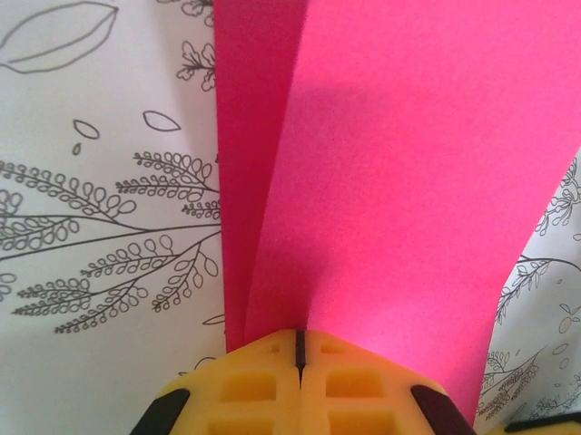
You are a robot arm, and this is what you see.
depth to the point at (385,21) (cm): 7
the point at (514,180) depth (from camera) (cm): 10
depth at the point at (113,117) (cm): 7
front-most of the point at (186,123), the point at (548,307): point at (186,123)
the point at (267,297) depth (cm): 8
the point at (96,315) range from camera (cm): 7
